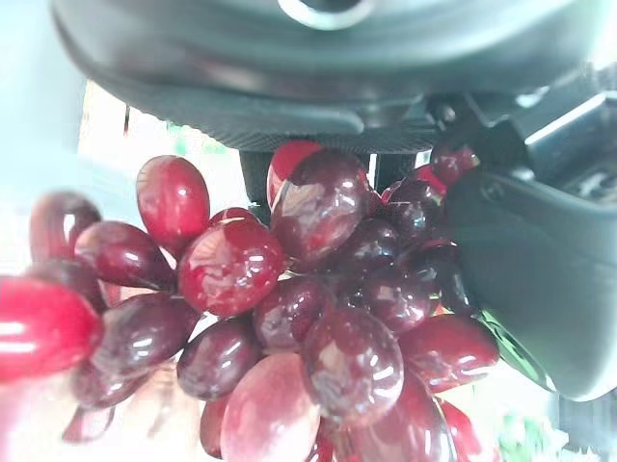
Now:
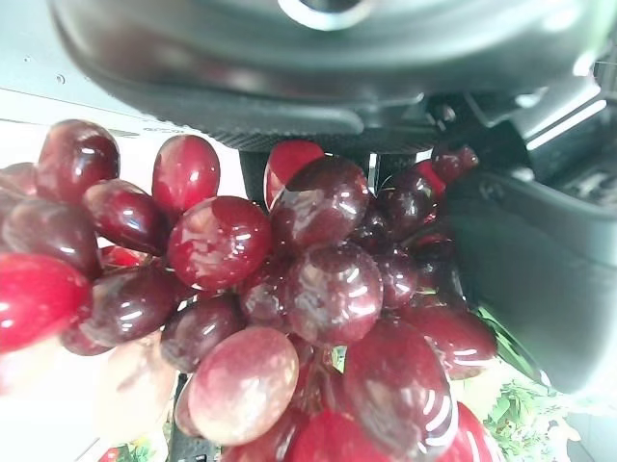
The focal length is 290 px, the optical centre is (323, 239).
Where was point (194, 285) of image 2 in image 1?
moved
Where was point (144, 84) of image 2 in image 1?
on the gripper
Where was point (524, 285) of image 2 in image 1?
on the gripper
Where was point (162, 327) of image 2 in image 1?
on the gripper
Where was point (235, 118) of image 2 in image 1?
on the gripper
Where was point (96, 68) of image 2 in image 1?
on the gripper
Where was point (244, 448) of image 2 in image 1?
out of view
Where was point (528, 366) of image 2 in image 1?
on the gripper
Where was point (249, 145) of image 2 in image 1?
on the gripper
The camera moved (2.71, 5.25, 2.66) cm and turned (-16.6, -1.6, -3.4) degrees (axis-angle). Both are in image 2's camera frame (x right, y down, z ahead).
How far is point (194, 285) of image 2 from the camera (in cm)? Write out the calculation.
Match in image 1: it moved, so can't triangulate
Depth by eye ~ 6.1 cm
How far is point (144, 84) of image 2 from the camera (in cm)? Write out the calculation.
Match in image 1: it moves with the camera, so can't triangulate
Depth by eye ~ 4.3 cm
